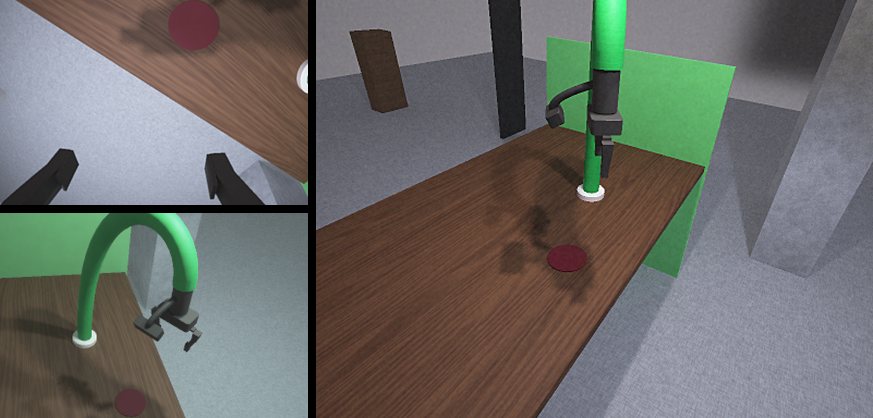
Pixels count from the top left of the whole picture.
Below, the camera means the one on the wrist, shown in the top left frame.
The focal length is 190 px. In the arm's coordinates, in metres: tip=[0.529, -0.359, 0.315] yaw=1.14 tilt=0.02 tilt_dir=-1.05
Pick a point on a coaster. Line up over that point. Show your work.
Coaster: pixel (193, 25)
Going straight down, the gripper lands at: (162, 52)
Gap right in the picture ≈ 0.059 m
Gap up in the picture ≈ 0.056 m
Picture right, in the arm's axes = (cos(yaw), sin(yaw)) = (cos(1.14), sin(1.14)) = (0.418, 0.909)
Picture up, in the arm's axes = (-sin(yaw), cos(yaw)) = (-0.909, 0.418)
Move = gap right × picture right + gap up × picture up = 0.059 × (0.418, 0.909) + 0.056 × (-0.909, 0.418) = (-0.026, 0.077) m
Target = tip + move = (0.529, -0.359) + (-0.026, 0.077) = (0.503, -0.282) m
Distance to move = √((-0.026)² + 0.077²) = 0.081 m
Lined up before moving (within 0.02 m)? 0.081 ≥ 0.02, so no
